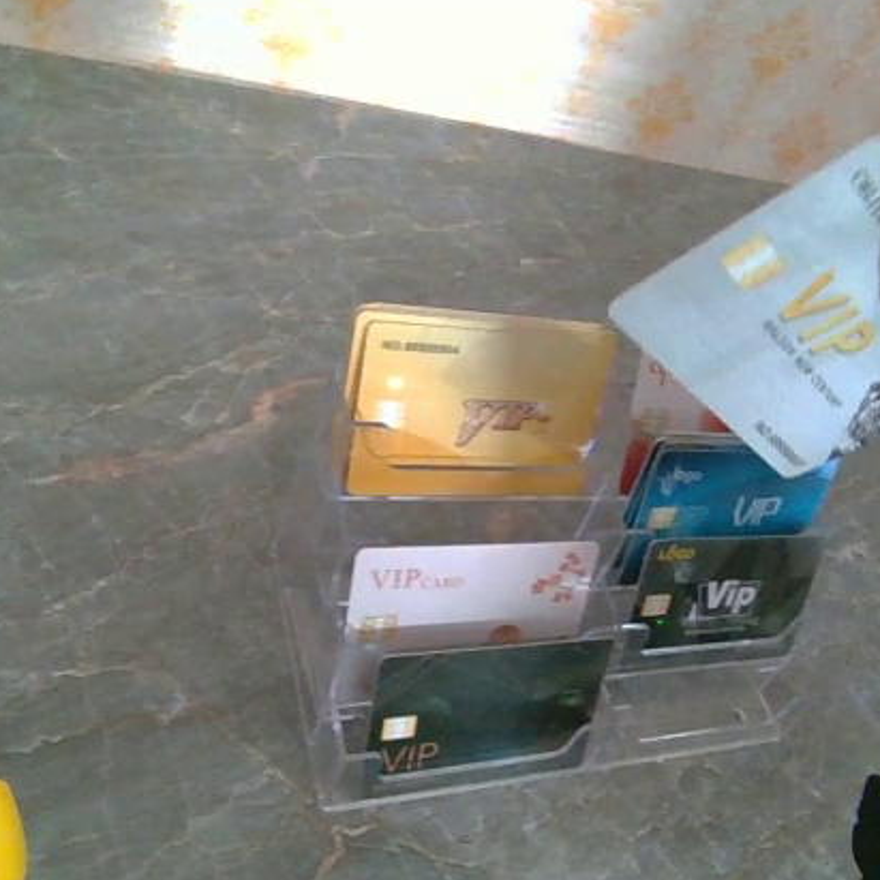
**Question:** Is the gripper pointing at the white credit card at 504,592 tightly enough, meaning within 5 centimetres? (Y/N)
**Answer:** N

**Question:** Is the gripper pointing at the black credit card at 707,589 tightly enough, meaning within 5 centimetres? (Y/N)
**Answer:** N

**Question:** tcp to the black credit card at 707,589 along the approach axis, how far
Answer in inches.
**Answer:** 7.8 inches

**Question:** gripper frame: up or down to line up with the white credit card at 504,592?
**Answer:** down

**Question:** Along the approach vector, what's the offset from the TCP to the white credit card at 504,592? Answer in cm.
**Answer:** 16.4 centimetres

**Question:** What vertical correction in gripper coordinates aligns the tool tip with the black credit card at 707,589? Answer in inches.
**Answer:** down by 3.5 inches

